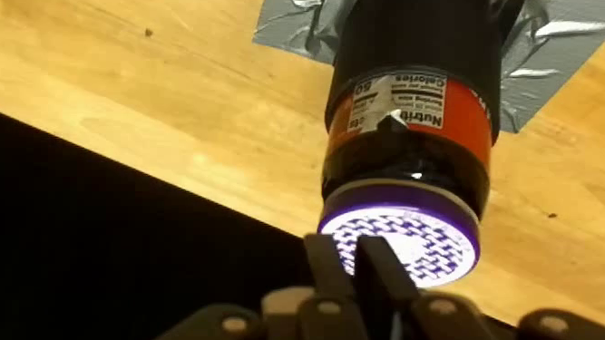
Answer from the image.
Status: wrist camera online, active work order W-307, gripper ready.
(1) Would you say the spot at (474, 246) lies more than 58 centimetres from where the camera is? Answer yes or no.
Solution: no
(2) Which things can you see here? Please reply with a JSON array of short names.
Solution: ["jar", "purple and white lid", "black cylindrical holder", "silver tape", "wooden surface", "robot gripper"]
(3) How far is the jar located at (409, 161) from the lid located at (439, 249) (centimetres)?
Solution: 3.7
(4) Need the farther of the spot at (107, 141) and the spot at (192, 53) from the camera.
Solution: spot at (107, 141)
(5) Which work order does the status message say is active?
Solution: The active work order is W-307.
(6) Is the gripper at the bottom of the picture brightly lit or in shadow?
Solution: Mostly in shadow
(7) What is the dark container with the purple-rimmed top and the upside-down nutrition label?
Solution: A jar
